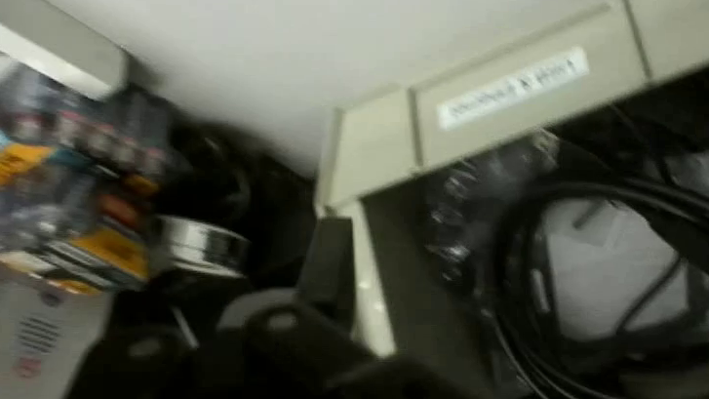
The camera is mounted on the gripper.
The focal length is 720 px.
Query: Where along the depth axis is the point at (110, 386), counting from the camera?
Result: 0.098 metres
Query: Where along the depth axis is the point at (205, 316), counting from the camera?
Result: 0.442 metres
Query: Where along the depth axis is the point at (606, 186), counting from the camera?
Result: 0.346 metres
Query: Where along the depth axis is the point at (125, 379), counting from the camera?
Result: 0.099 metres
Query: Where along the depth axis is the point at (228, 180), counting from the camera?
Result: 0.413 metres
Query: Where along the depth axis is the point at (126, 348), counting from the camera?
Result: 0.105 metres
